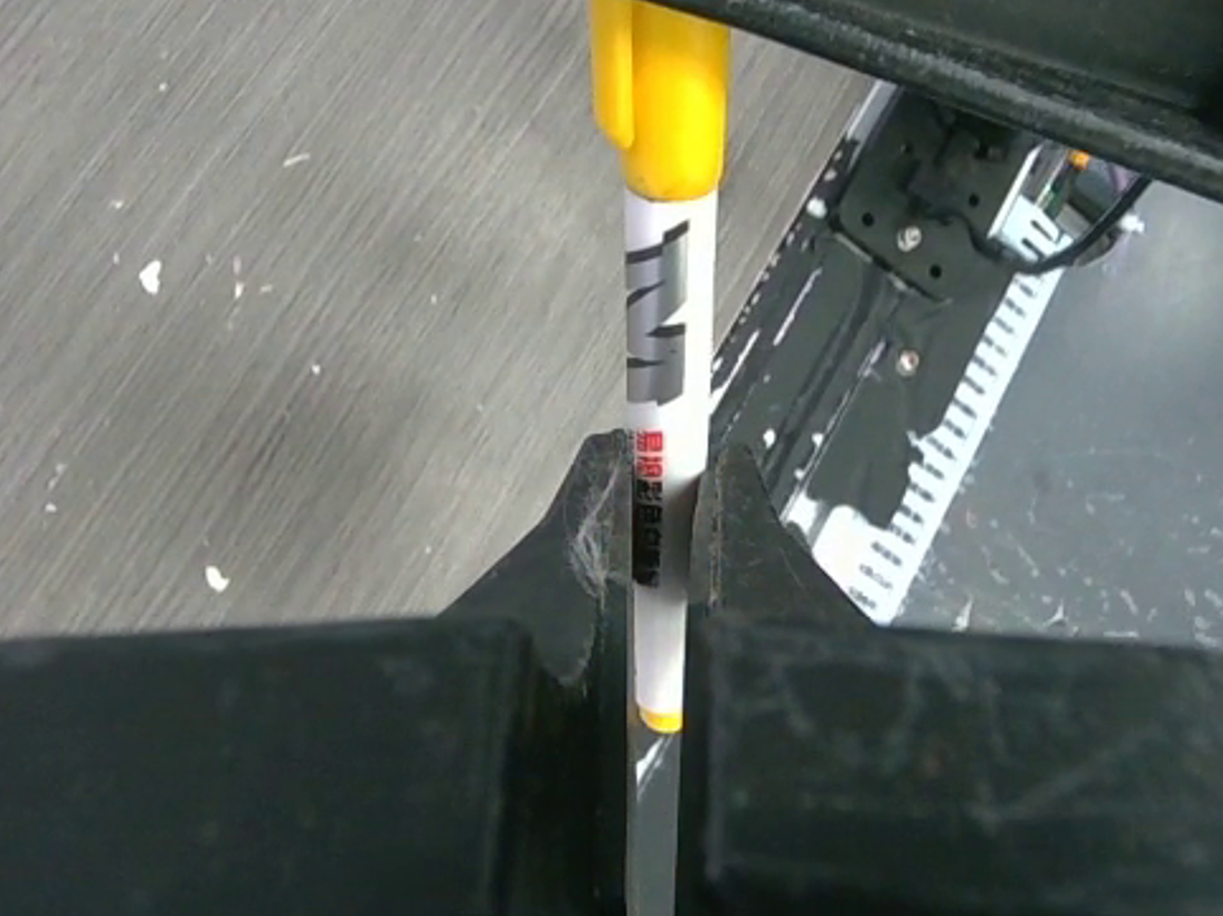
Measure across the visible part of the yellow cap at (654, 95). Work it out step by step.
True span ≈ 1.4 cm
Opposite edges: (595, 95), (726, 95)
Apparent span = 726 − 595 = 131 px
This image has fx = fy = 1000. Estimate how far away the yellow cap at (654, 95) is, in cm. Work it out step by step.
Distance = focal length × true span ÷ apparent span = 1000 × 1.4 ÷ 131 = 10.7 cm
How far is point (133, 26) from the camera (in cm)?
34.6
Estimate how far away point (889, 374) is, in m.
0.436
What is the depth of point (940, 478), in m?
0.441
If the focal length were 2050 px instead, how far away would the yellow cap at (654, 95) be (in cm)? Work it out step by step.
Distance = focal length × true span ÷ apparent span = 2050 × 1.4 ÷ 131 = 21.9 cm
